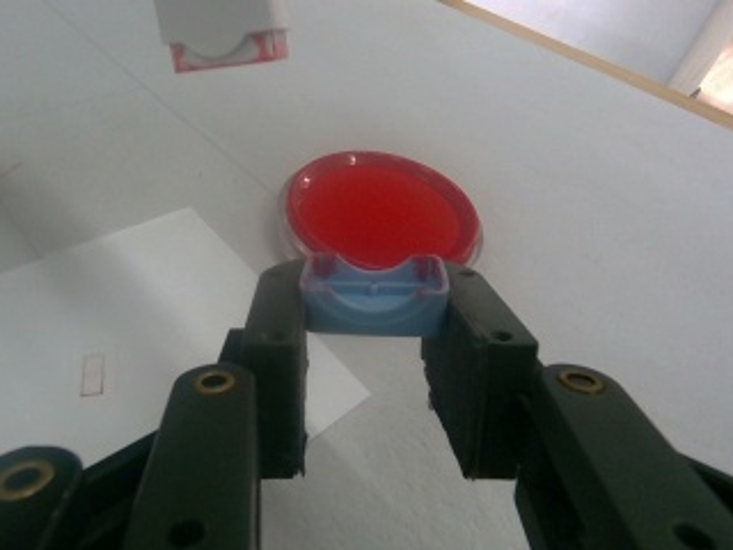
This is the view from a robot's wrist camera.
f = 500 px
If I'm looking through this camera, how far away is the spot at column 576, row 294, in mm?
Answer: ~203 millimetres.
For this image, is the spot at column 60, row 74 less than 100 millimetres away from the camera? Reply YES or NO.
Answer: NO.
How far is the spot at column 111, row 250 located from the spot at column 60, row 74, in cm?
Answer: ~14.0 centimetres.
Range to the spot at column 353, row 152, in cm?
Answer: ~21.4 centimetres.
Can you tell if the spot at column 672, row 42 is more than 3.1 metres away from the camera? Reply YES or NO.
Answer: NO.
